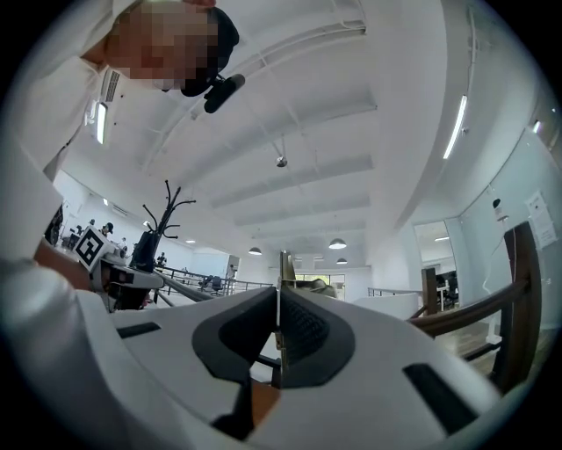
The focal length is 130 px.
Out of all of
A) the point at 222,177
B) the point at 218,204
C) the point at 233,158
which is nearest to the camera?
the point at 233,158

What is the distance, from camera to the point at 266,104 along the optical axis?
6.094 ft

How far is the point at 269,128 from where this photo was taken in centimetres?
231.3

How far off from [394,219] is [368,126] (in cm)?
191.1

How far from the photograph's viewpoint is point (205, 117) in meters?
1.998

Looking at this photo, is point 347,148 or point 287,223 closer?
point 347,148

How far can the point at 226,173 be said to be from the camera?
3.530 m

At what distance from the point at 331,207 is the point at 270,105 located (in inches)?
139.75

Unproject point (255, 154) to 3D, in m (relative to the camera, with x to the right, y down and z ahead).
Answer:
(-0.593, -1.652, 2.919)

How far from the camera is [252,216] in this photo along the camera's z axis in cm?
566.3

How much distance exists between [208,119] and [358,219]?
5.582m

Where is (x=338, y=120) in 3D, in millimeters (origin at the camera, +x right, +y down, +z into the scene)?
(1052, -1878, 1953)

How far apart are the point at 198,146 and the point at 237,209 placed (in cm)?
293.8

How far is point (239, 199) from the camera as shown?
4.479 metres

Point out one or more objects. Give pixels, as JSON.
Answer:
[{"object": "plate", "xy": [283, 266]}]

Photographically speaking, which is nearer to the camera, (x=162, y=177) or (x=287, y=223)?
(x=162, y=177)

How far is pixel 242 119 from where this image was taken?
83.99 inches

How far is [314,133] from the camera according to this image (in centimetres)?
234.0
